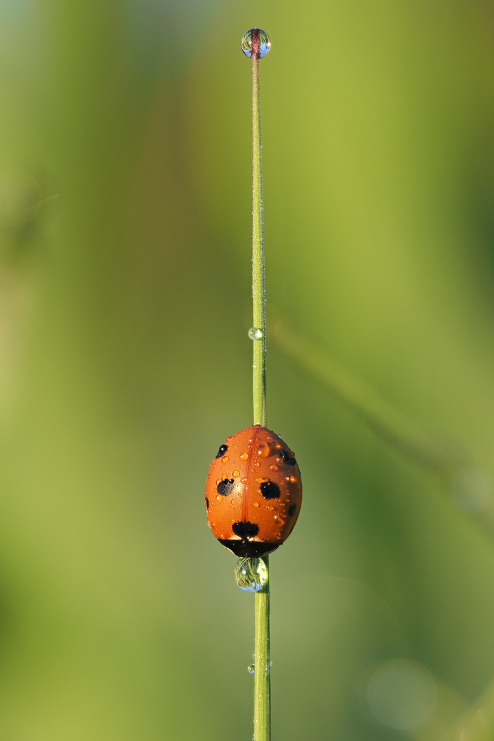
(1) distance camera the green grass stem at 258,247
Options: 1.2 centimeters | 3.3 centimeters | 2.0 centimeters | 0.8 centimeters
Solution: 3.3 centimeters
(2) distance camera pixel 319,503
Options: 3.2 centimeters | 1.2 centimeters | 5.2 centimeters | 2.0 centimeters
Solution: 5.2 centimeters
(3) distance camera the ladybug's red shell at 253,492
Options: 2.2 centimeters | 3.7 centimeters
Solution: 3.7 centimeters
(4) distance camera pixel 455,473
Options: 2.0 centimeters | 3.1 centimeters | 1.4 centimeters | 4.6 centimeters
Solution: 4.6 centimeters
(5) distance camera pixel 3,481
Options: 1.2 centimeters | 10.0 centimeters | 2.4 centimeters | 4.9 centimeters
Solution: 4.9 centimeters
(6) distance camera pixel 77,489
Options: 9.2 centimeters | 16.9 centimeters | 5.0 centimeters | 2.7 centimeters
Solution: 5.0 centimeters
